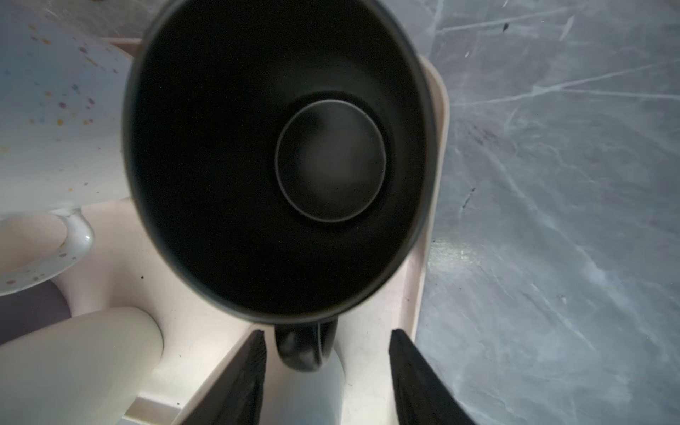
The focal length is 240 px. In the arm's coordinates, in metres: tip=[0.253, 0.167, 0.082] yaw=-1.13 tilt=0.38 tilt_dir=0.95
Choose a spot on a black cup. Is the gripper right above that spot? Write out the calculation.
Black cup: at (310, 213)
Where the gripper would land: (329, 341)
Error right in the picture ≈ -0.024 m
Error up in the picture ≈ 0.037 m
Picture right, in the arm's axes = (cos(yaw), sin(yaw)) = (cos(-1.13), sin(-1.13)) = (0.427, -0.904)
Picture up, in the arm's axes = (-sin(yaw), cos(yaw)) = (0.904, 0.427)
Move = error right * picture right + error up * picture up = -0.024 * (0.427, -0.904) + 0.037 * (0.904, 0.427) = (0.023, 0.037) m
Goal = tip + move = (0.253, 0.167) + (0.023, 0.037) = (0.276, 0.204) m
Distance to move = sqrt(0.023^2 + 0.037^2) = 0.044 m
Lined up (within 0.02 m)? 0.044 >= 0.02, so no
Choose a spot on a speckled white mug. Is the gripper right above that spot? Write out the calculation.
Speckled white mug: at (64, 73)
Where the gripper would land: (329, 341)
Error right in the picture ≈ -0.107 m
Error up in the picture ≈ 0.098 m
Picture right, in the arm's axes = (cos(yaw), sin(yaw)) = (cos(-1.13), sin(-1.13)) = (0.427, -0.904)
Picture up, in the arm's axes = (-sin(yaw), cos(yaw)) = (0.904, 0.427)
Move = error right * picture right + error up * picture up = -0.107 * (0.427, -0.904) + 0.098 * (0.904, 0.427) = (0.043, 0.139) m
Goal = tip + move = (0.253, 0.167) + (0.043, 0.139) = (0.296, 0.306) m
Distance to move = sqrt(0.043^2 + 0.139^2) = 0.145 m
Lined up (within 0.02 m)? 0.145 >= 0.02, so no
